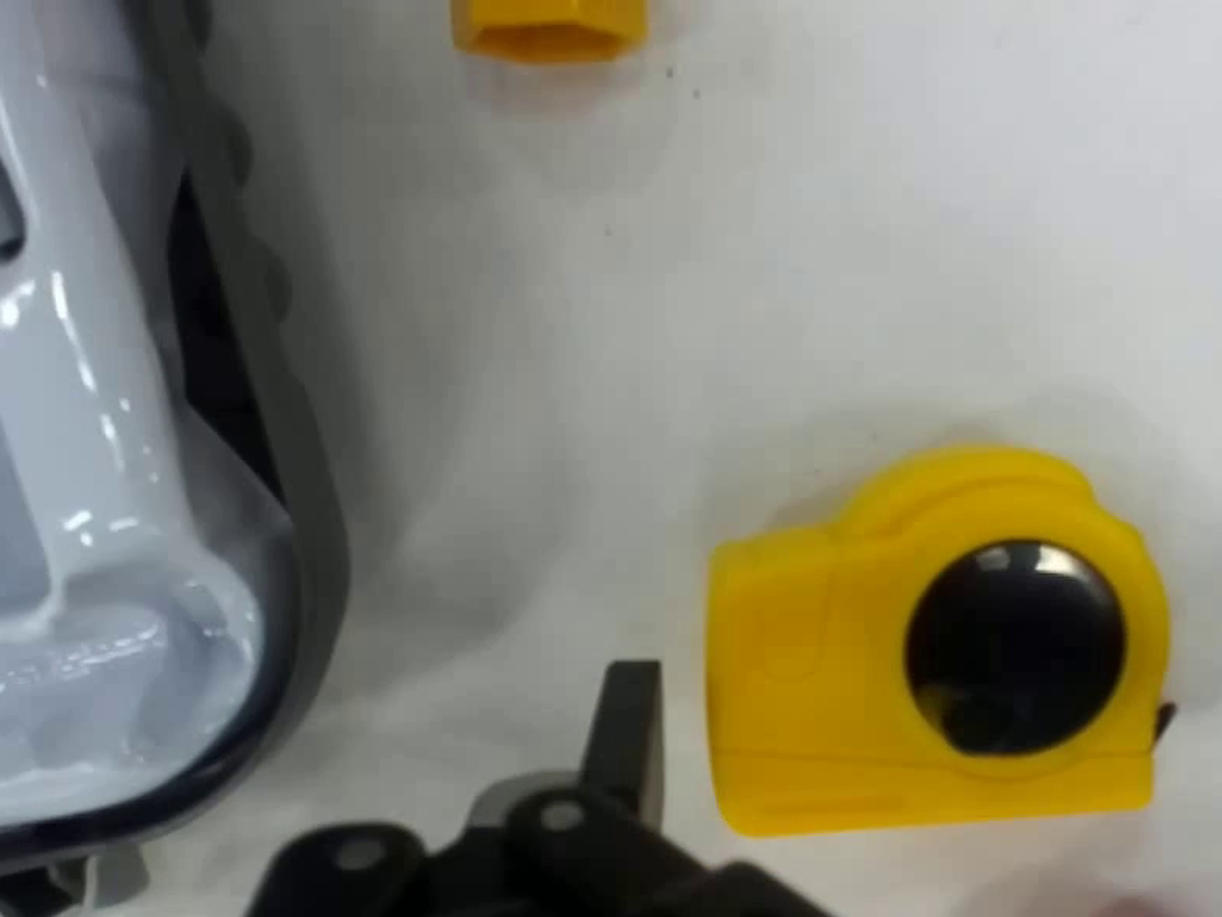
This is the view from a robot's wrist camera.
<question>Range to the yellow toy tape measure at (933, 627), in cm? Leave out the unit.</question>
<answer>14.9</answer>
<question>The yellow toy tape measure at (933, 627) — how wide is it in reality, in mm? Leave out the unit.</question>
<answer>61</answer>
